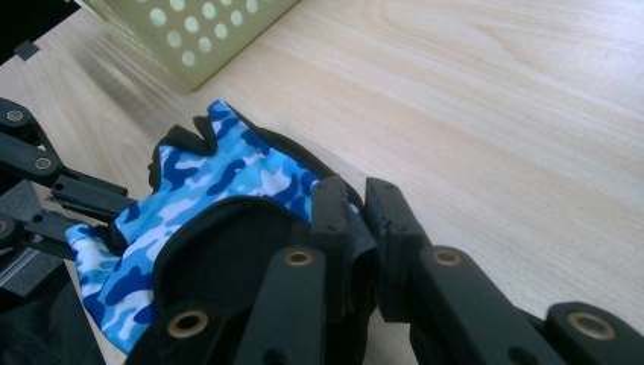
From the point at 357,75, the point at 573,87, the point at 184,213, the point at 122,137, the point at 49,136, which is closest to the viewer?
the point at 184,213

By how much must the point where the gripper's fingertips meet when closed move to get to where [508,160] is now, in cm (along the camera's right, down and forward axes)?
(7.4, -1.8, 3.2)

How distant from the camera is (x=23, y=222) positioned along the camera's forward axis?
0.404 ft

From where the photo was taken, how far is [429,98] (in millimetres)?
174

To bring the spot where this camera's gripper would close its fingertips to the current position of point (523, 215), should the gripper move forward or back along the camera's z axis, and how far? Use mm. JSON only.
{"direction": "forward", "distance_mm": 19}

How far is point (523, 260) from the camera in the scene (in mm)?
123

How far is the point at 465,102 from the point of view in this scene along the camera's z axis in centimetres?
16.6

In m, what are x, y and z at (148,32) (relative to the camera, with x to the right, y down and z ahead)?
(-0.103, -0.090, 0.196)

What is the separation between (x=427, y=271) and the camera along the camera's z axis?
6.7 cm

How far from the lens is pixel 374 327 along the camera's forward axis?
122 millimetres

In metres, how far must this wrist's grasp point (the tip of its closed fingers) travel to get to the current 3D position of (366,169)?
0.055

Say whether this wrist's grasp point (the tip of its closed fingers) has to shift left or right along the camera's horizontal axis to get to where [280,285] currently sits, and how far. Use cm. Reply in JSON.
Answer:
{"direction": "left", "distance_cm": 1.7}

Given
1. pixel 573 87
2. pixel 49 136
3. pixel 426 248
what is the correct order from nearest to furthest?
pixel 426 248 → pixel 573 87 → pixel 49 136

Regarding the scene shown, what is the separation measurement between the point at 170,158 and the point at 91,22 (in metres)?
0.368

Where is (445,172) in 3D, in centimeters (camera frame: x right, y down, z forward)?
(5.7, -0.5, 15.0)

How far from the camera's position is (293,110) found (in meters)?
0.199

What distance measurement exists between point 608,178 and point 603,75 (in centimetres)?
5.7

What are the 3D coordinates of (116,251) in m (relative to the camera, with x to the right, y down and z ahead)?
(-0.061, 0.020, 0.097)

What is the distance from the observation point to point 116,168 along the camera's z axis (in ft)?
0.727

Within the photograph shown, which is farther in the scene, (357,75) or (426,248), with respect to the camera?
(357,75)

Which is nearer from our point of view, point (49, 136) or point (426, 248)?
point (426, 248)

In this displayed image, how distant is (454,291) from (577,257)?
0.296ft

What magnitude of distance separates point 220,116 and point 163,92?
160 millimetres

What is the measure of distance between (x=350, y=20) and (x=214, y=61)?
100 millimetres

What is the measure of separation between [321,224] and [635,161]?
0.444ft

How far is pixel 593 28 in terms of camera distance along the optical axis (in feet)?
0.547
